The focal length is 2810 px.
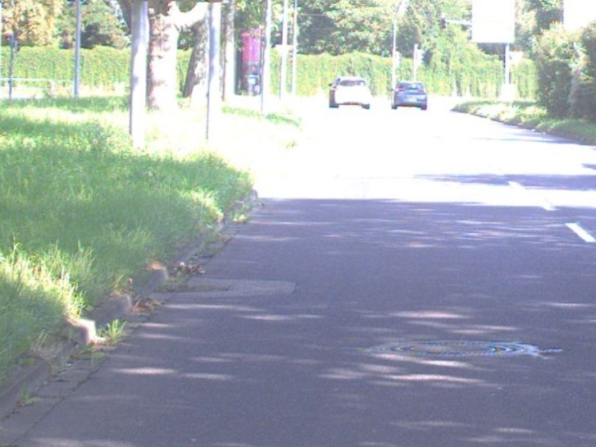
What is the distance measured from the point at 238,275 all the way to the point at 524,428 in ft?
28.2

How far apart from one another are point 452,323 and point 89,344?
2.92m

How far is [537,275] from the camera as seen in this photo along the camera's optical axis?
20556 millimetres

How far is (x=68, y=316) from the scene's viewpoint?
47.8 ft

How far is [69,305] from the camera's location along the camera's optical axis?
14848 millimetres

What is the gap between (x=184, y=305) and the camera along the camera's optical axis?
1772cm

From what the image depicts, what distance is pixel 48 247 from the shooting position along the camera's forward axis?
16829 millimetres

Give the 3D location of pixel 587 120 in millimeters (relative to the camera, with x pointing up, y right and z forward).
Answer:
(2856, 8045, 77765)

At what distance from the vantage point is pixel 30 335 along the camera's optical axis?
530 inches

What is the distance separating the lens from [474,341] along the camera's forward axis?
1563cm

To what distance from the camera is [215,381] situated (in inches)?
532

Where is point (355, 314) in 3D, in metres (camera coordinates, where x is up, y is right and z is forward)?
(-0.55, 0.35, 17.33)

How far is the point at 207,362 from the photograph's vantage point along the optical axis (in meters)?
14.4

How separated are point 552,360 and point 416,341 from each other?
4.27 feet

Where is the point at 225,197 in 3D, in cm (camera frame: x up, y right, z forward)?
(24, -68, 2628)
